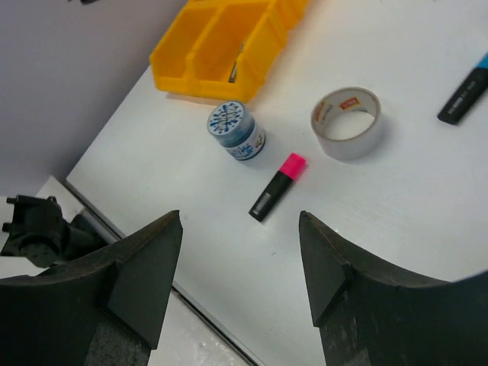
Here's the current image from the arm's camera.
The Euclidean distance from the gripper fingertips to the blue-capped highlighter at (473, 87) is 13.8 inches.
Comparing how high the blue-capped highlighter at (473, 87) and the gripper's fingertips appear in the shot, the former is higher.
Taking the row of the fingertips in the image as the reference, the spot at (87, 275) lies below it.
